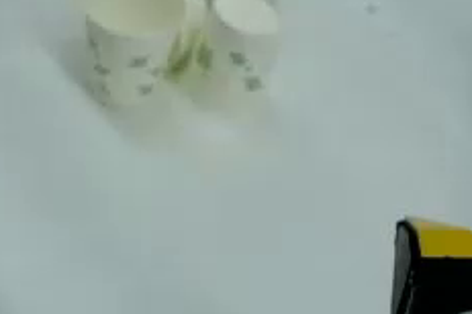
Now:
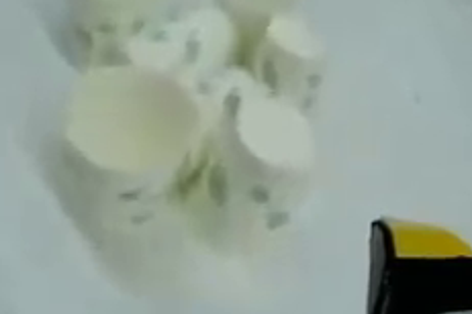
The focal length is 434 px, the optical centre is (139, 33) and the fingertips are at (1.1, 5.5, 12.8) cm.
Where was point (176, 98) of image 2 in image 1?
out of view
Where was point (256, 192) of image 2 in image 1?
[234, 57]
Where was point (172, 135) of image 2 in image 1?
[166, 14]
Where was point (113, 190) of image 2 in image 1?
[125, 54]
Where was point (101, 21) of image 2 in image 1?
out of view
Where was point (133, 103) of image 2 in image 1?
out of view
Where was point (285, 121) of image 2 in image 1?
[254, 6]
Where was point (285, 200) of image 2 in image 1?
[258, 67]
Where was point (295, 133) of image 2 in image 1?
[263, 15]
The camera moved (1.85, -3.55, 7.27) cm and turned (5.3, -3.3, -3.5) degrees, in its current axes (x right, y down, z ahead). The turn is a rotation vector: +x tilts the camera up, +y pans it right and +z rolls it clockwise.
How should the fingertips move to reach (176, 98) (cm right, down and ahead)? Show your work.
In image 1: out of view, so can't triangulate
Estimated depth ≈ 23.5 cm
Right of the camera = (x - centre x) * depth / focal length = (176 - 139) * 23.5 / 434 = 2.0 cm
Down from the camera = (y - centre y) * depth / focal length = (98 - 33) * 23.5 / 434 = 3.5 cm
Offset = (right, down, depth) - fingertips = (2.0, 3.5, 23.5) - (1.1, 5.5, 12.8) = (0.9, -2.0, 10.7) cm
Between the fingers? no
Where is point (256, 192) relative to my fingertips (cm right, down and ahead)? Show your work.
In image 1: (234, 57)
Lens distortion: too large to triangulate
Estimated depth ≈ 20.9 cm
Right of the camera ≈ 6.1 cm
Down from the camera ≈ 8.3 cm
Offset = (right, down, depth) - fingertips = (6.1, 8.3, 20.9) - (1.1, 5.5, 12.8) = (5.0, 2.8, 8.1) cm
Between the fingers? no
